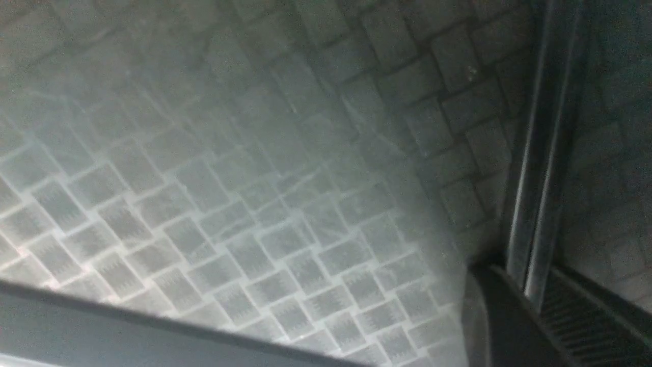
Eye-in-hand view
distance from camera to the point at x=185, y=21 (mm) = 88
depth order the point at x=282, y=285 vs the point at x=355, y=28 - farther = point at x=282, y=285
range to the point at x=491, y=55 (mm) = 93
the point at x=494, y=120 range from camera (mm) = 99
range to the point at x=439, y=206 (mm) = 108
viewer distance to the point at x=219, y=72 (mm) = 93
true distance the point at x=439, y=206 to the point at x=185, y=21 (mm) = 67
